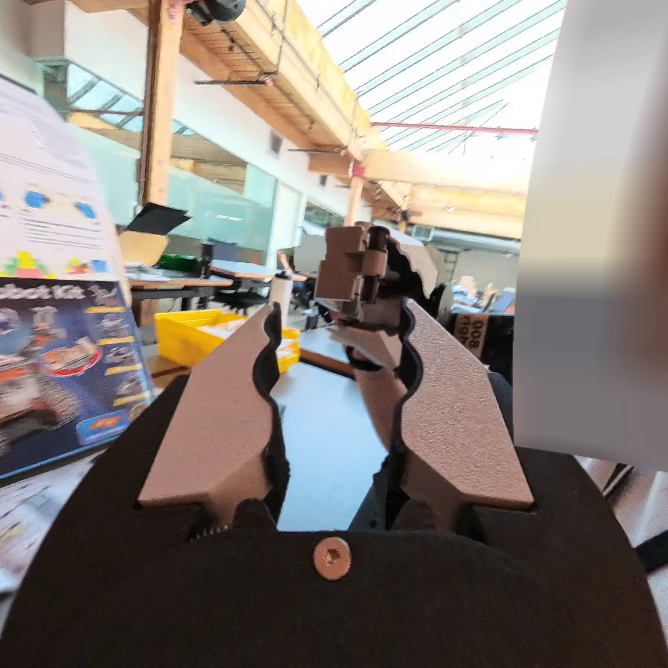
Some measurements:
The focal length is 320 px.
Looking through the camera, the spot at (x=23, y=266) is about 485 millimetres away.
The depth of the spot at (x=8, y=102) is 520 millimetres.
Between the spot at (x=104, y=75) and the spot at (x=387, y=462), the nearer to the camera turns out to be the spot at (x=387, y=462).
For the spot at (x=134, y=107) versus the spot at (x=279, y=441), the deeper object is the spot at (x=134, y=107).
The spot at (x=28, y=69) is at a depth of 3488 millimetres.
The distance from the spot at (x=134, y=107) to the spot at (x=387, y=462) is 5158 millimetres.
